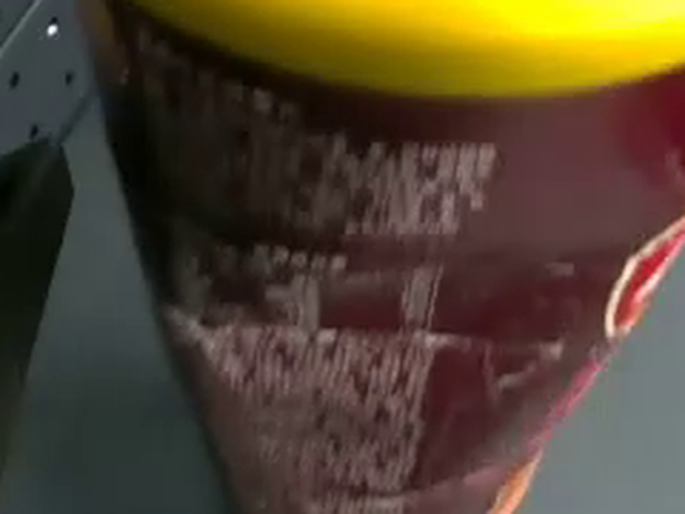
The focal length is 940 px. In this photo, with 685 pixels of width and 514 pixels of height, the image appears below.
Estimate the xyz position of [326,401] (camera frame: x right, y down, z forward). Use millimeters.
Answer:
(-2, 17, 113)

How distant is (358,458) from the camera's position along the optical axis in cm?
12.5

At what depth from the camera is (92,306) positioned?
28.1cm

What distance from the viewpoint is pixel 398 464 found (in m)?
0.127

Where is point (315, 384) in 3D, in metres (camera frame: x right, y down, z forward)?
(-0.003, 0.015, 0.110)

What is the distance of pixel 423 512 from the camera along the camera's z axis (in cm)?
14.3

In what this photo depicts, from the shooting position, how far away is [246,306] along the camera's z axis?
3.92 inches

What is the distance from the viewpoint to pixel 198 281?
0.101 metres

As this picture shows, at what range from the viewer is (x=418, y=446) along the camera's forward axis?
0.401ft

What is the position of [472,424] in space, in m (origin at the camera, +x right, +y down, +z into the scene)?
(0.016, 0.021, 0.118)

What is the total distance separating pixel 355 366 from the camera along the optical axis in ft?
0.342

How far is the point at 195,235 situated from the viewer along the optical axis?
0.093m
